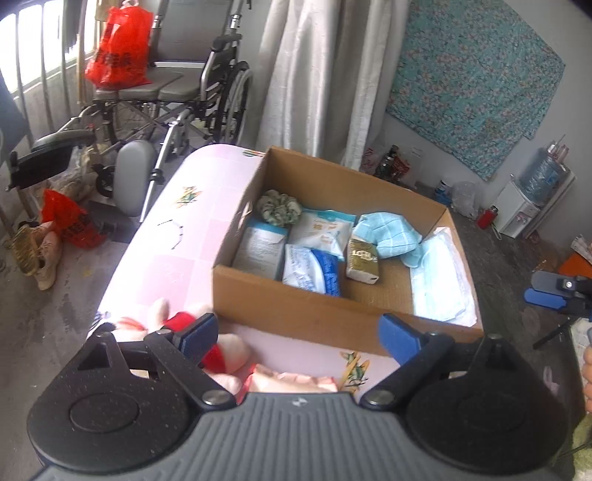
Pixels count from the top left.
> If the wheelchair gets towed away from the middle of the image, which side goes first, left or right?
left
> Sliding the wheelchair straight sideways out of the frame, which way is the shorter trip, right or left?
left
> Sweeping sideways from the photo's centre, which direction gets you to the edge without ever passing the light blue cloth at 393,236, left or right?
left
